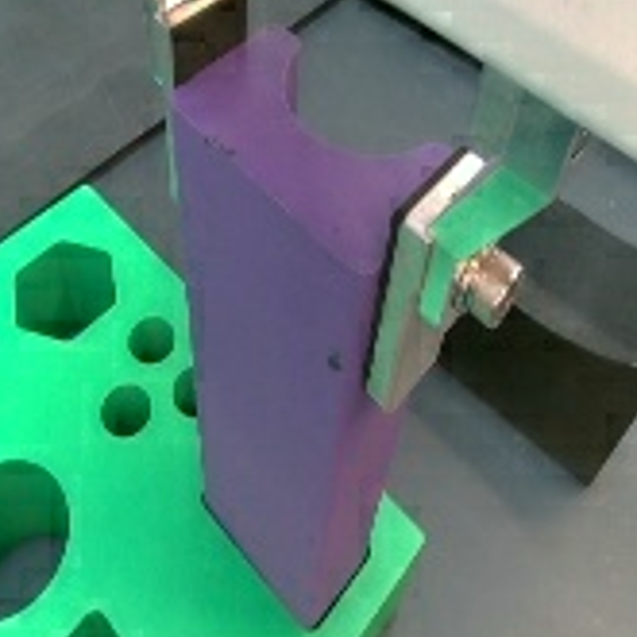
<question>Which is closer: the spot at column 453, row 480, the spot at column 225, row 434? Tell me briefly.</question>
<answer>The spot at column 225, row 434 sits closer.</answer>
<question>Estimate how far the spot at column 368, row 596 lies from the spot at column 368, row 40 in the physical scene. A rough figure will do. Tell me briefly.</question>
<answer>roughly 39 cm</answer>
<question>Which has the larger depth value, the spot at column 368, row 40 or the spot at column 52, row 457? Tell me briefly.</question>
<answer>The spot at column 368, row 40, it's more distant.</answer>
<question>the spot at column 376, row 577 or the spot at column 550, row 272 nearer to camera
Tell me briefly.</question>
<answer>The spot at column 376, row 577, by the look of it.</answer>
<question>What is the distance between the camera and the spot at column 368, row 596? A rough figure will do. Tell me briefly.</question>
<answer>Close to 23 cm.</answer>
